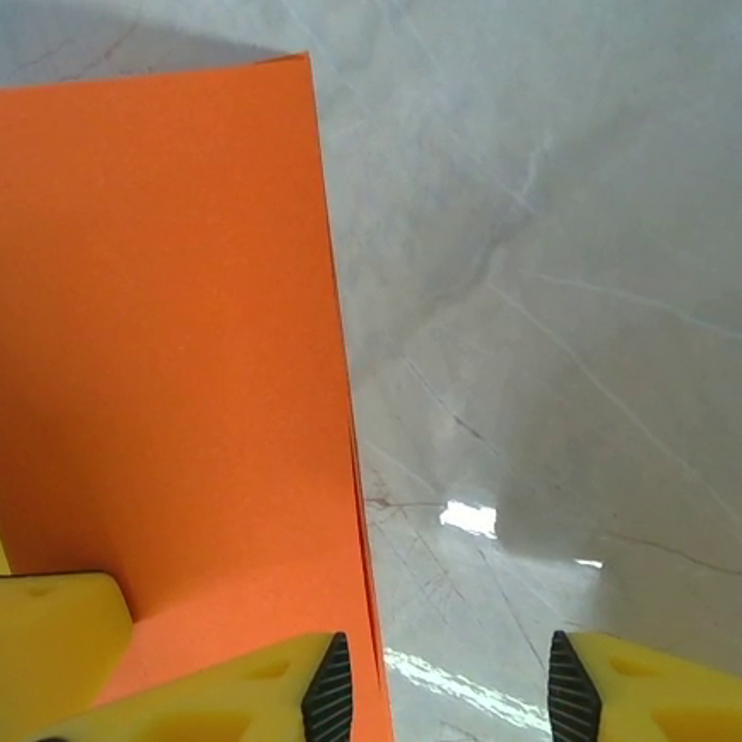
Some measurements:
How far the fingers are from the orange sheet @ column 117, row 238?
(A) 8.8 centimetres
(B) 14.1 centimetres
A
